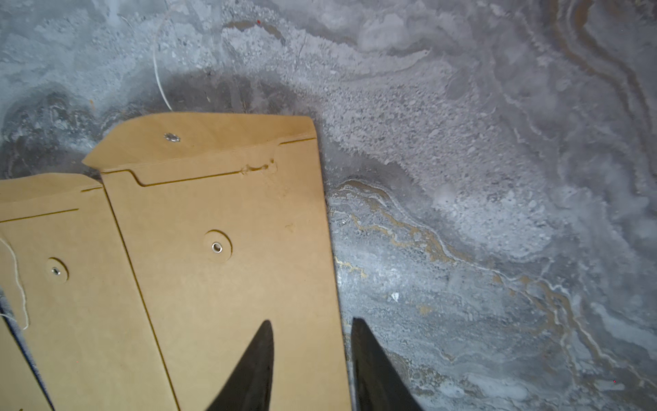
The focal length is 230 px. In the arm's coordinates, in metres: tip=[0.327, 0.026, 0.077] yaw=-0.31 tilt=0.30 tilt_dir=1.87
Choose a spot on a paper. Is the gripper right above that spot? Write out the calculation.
Paper: pixel (222, 183)
Going straight down, the gripper lands at: (333, 260)
Error right in the image ≈ -0.079 m
Error up in the image ≈ 0.047 m
Image right, in the arm's axes = (cos(yaw), sin(yaw)) = (cos(-0.31), sin(-0.31)) = (0.952, -0.305)
Image up, in the arm's axes = (-sin(yaw), cos(yaw)) = (0.305, 0.952)
Move = error right × image right + error up × image up = -0.079 × (0.952, -0.305) + 0.047 × (0.305, 0.952) = (-0.061, 0.069) m
Goal = tip + move = (0.327, 0.026) + (-0.061, 0.069) = (0.266, 0.095) m
Distance to move = √((-0.061)² + 0.069²) = 0.092 m
Lined up (within 0.02 m)? 0.092 ≥ 0.02, so no
